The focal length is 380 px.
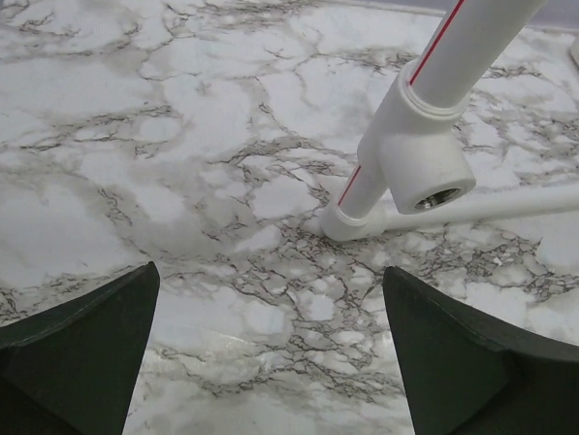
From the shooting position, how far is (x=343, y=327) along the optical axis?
0.972 feet

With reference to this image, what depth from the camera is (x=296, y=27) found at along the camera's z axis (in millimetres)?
414

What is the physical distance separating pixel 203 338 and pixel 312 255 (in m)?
0.108

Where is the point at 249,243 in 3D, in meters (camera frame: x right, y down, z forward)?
(-0.032, 0.021, 0.310)

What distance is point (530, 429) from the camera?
6.3cm

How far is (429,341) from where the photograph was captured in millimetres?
103

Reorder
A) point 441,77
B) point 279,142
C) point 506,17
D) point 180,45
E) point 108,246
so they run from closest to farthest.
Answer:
point 506,17 < point 441,77 < point 108,246 < point 279,142 < point 180,45

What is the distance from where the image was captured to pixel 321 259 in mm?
315

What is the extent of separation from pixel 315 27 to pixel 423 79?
12.09 inches

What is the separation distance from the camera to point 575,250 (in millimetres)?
361

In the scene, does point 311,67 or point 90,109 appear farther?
point 311,67

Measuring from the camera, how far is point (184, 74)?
1.200ft

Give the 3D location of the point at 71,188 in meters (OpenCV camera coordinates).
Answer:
(-0.176, -0.023, 0.303)

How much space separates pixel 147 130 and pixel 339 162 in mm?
175

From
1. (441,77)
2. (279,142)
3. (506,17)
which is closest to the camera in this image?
(506,17)

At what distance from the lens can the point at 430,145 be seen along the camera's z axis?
6.65 inches

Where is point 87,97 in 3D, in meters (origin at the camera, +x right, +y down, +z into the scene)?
(-0.180, -0.107, 0.339)

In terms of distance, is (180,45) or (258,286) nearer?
(258,286)

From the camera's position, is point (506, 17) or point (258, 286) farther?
point (258, 286)

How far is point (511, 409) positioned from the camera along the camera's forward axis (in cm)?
6.6

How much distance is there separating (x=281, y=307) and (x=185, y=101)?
0.681ft

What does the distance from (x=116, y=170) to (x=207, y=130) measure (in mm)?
85

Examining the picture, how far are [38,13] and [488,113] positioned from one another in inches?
18.38
